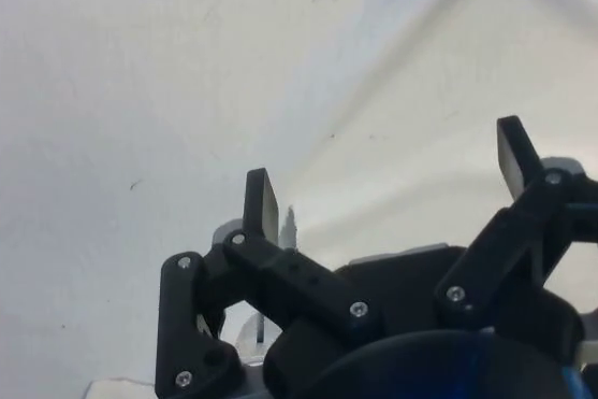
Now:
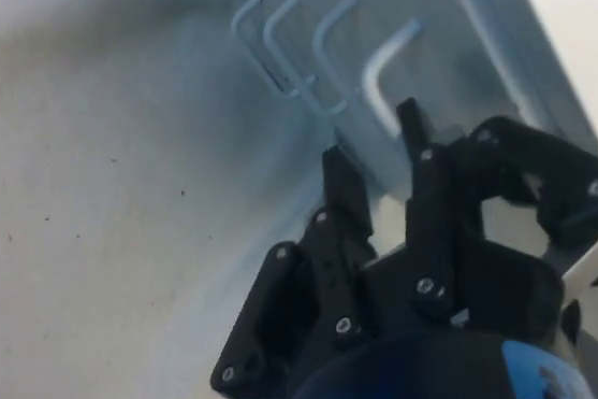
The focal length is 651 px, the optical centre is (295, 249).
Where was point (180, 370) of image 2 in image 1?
[327, 79]
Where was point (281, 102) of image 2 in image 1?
out of view
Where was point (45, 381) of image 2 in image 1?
[200, 67]
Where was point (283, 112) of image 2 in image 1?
out of view
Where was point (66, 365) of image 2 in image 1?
[220, 53]
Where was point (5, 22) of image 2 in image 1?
out of view
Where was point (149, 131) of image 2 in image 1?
out of view
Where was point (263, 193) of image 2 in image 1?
out of view
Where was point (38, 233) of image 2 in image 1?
out of view
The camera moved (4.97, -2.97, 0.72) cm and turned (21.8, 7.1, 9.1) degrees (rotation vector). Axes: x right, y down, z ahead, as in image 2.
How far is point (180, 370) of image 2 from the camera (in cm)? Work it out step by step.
Match in image 1: (327, 79)
Lens distortion: small
With the camera's turn undone = (327, 79) rotated by (-21.8, -7.1, -9.1) degrees = (239, 334)
Shift in x = 239 - 180 = 59 px
Pixels from centre = 239 - 295 = -56 px
Depth = (focal length × move right - pixels from centre × move ahead) / shift = (651 × 4.97 - (-56) × 0.72) / 59 = (3235.47 - (-40.32)) / 59 = 3275.79 / 59 = 55.5 cm
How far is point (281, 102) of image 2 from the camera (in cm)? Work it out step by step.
Match in image 1: out of view, so can't triangulate
Estimated depth ≈ 51.4 cm
